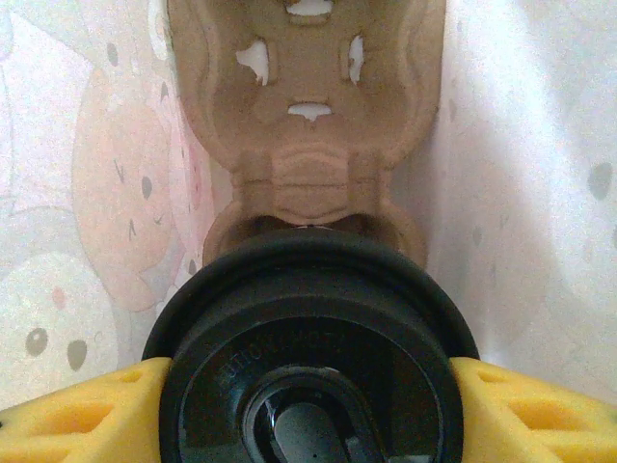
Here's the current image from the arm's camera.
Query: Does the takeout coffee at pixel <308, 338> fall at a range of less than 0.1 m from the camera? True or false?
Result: True
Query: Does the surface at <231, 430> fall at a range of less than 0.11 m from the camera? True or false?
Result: True
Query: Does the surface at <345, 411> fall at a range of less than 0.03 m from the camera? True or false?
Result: False
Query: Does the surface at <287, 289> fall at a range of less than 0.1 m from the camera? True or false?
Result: True
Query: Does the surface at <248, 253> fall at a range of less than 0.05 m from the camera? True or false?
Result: False
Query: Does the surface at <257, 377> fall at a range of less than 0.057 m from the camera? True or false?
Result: False
